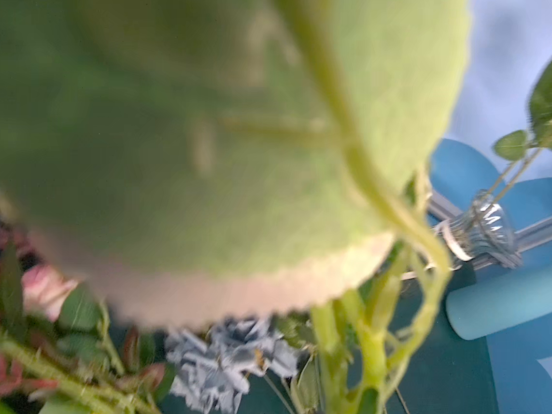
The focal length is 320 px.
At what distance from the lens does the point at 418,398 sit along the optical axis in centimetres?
46.1

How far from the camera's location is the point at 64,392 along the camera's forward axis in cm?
26.9

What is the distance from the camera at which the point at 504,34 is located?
0.40m

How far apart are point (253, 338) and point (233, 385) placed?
44 millimetres

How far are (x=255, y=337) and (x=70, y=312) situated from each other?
0.495 feet

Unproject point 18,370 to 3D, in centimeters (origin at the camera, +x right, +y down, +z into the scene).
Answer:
(-17.6, 10.8, 25.7)

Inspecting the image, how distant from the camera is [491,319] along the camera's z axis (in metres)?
0.51

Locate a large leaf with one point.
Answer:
(178, 117)

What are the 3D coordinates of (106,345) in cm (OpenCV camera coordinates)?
(-14.2, 11.3, 30.6)

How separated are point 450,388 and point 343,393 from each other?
558 millimetres

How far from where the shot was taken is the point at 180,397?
1.091 feet

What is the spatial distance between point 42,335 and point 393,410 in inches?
16.52

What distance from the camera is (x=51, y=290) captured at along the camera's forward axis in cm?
28.9

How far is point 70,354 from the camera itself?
277 mm

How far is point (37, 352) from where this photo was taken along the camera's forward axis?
0.27 meters
